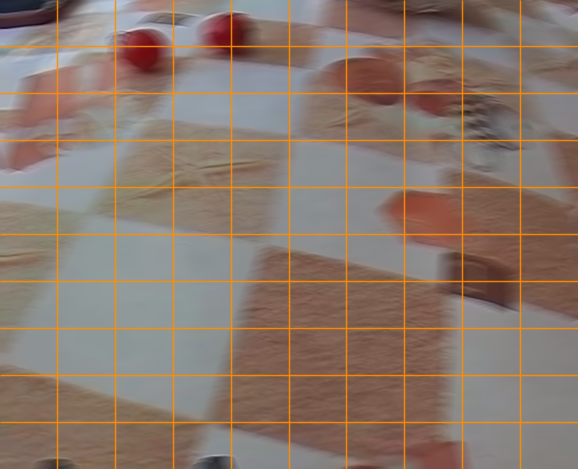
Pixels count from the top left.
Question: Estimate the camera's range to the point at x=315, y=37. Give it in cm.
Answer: It's roughly 30.4 cm from the lens.

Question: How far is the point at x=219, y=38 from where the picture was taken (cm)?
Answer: The point at x=219, y=38 sits about 27.2 cm away.

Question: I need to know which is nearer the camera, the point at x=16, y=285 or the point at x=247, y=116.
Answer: The point at x=16, y=285 is nearer.

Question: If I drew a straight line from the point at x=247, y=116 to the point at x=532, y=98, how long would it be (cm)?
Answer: approx 17.0 cm

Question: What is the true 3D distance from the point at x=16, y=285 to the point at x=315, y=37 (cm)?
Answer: Close to 22.5 cm.

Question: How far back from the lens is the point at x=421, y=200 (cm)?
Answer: 20.3 cm or so.

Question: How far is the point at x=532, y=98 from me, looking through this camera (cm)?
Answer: Somewhere near 28.4 cm.

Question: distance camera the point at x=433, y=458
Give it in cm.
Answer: 12.9 cm from the camera.

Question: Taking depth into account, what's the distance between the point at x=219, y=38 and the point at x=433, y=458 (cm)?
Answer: It's about 22.6 cm.

